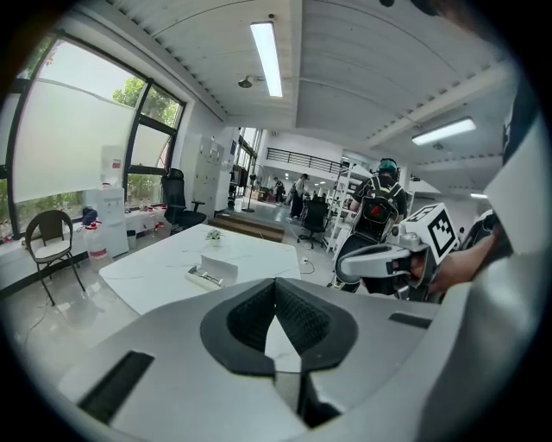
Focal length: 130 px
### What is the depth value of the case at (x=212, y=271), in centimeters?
43.7

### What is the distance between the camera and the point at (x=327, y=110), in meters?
2.062

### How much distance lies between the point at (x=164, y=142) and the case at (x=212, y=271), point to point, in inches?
114.5

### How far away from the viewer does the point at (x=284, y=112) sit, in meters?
2.535

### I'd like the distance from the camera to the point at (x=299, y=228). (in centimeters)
345.7

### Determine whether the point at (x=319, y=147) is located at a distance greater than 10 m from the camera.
no

